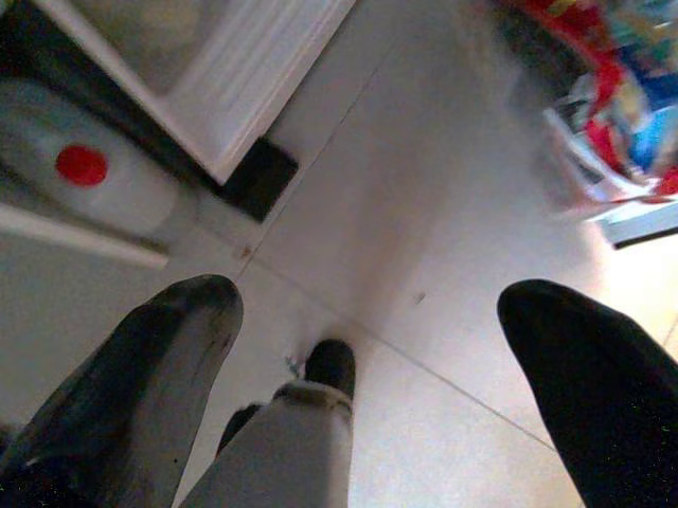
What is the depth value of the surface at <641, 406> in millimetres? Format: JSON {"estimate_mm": 61}
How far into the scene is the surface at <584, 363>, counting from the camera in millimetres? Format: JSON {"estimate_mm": 73}
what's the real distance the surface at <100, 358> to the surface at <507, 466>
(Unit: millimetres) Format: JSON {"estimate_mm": 649}
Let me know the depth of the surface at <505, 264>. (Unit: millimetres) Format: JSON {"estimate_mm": 609}
